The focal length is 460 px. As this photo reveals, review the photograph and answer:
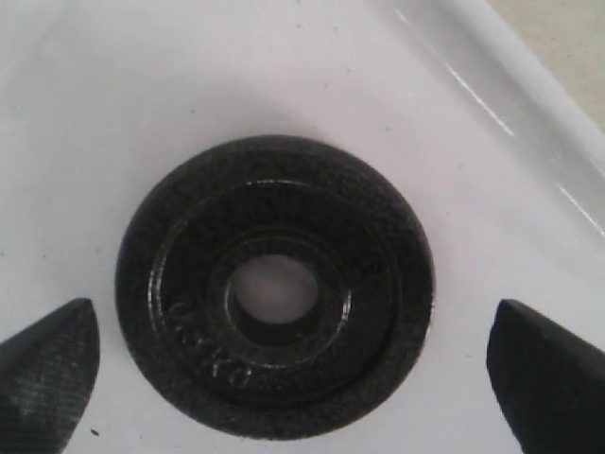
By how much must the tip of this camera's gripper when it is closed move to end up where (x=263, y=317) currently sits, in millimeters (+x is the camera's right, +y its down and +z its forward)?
(-11, 1, 21)

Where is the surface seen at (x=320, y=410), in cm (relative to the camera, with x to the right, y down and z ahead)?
(0.6, 6.0, 13.9)

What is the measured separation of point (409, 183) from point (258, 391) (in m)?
0.08

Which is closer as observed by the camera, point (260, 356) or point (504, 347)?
point (504, 347)

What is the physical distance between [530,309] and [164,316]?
0.312ft

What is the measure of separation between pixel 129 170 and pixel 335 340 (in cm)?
7.7

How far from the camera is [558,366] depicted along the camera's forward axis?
9.3 centimetres

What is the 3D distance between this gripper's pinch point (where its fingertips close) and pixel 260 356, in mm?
20

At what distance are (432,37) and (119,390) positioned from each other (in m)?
0.14

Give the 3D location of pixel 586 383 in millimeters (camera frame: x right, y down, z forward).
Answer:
(52, 32, 85)

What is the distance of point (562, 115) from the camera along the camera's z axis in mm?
128

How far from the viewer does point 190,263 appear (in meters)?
0.13

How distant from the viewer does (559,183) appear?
5.40 inches

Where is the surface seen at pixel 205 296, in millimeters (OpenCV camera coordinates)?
(-26, 25, 129)

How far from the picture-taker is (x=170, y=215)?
4.84 inches

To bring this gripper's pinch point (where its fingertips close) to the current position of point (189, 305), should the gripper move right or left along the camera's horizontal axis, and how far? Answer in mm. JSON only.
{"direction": "left", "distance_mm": 31}

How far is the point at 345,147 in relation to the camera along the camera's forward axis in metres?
0.13

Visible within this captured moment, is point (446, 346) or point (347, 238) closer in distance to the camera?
point (347, 238)

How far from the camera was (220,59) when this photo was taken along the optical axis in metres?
0.13

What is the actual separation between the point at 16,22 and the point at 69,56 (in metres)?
0.01

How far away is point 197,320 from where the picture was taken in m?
0.13

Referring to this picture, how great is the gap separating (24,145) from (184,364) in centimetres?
7.7

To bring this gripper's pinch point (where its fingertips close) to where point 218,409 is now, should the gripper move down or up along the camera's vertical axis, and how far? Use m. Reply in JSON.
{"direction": "down", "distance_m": 0.028}

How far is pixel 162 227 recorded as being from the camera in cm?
12.4
